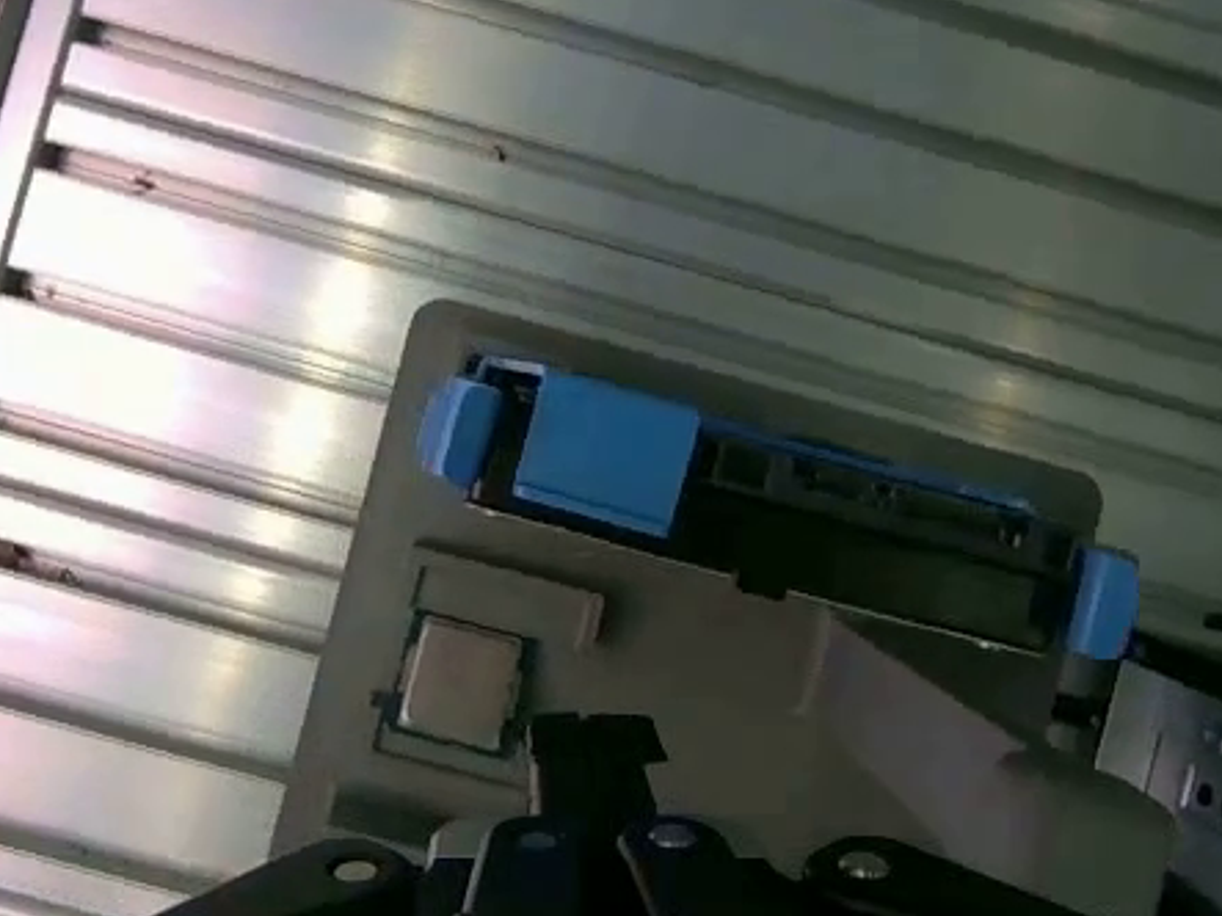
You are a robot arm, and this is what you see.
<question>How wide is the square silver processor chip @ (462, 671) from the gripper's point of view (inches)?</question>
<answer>1.3</answer>
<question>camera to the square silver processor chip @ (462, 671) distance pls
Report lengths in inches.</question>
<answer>12.4</answer>
